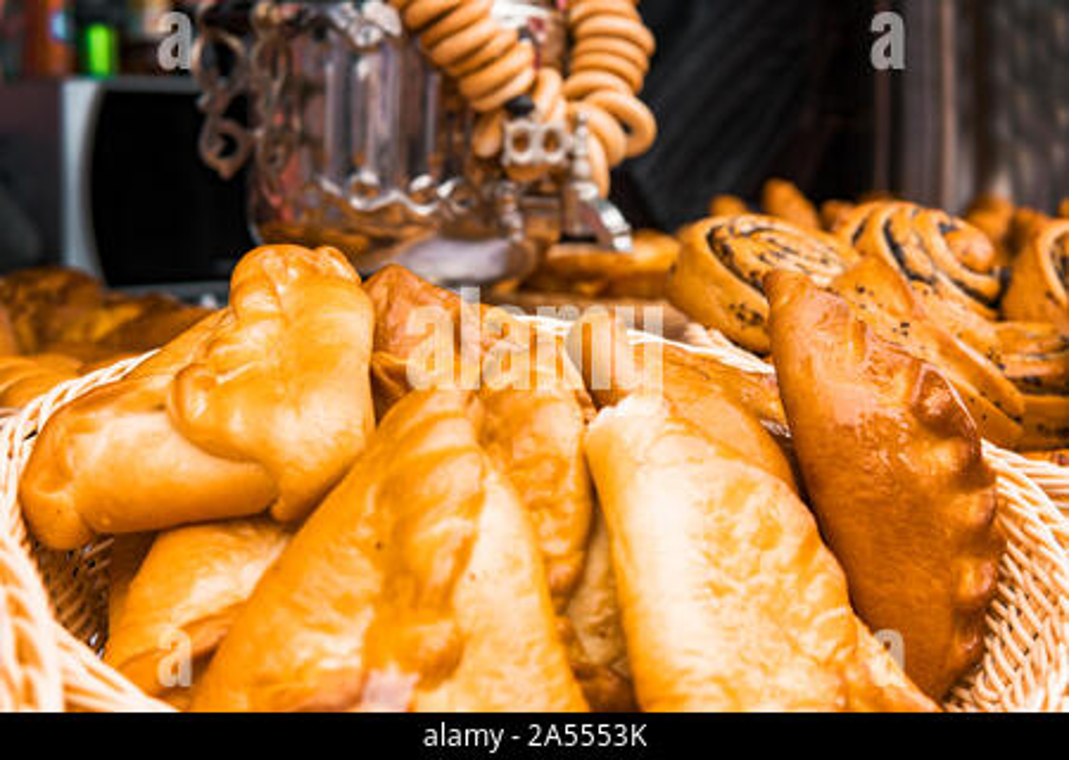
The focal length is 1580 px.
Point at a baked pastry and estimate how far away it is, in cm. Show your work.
Position in the image: (889, 478)
Endpoints: (804, 279), (965, 668)
Size in the image = √((965 − 804)² + (668 − 279)²) = 421 px
Real size ≈ 13.0 cm
Distance = focal length × real size ÷ size in the image = 1580 × 13.0 ÷ 421 = 48.8 cm
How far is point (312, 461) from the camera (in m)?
0.467
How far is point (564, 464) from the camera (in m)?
0.478
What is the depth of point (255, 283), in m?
0.505
